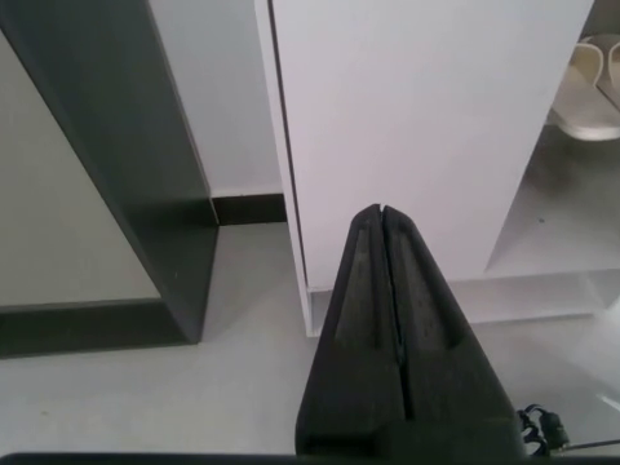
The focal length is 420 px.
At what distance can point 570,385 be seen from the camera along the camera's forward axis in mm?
556

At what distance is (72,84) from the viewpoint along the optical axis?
0.367 m

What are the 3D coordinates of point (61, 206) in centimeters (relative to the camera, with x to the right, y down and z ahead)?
(-23.7, -2.5, 42.4)

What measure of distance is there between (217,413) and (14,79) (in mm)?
436

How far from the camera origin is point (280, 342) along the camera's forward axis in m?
0.627

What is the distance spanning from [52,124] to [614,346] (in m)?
0.744

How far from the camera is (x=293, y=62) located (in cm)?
32.4

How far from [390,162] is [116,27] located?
1.028 ft

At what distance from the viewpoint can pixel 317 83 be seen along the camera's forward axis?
33.6 cm

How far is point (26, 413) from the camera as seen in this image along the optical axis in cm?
58.8

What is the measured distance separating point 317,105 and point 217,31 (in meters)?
0.282

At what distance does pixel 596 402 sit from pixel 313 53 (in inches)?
22.83

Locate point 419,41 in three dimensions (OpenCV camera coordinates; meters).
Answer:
(0.082, -0.143, 0.311)

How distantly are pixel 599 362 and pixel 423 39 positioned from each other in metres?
0.542

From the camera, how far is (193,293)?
0.625m

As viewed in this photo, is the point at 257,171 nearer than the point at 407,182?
No

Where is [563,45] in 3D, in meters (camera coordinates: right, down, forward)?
(0.197, -0.146, 0.311)

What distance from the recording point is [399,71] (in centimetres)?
32.8

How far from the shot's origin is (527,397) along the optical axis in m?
0.550

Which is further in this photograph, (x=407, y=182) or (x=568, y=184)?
(x=568, y=184)

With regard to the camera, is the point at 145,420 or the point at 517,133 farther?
the point at 145,420
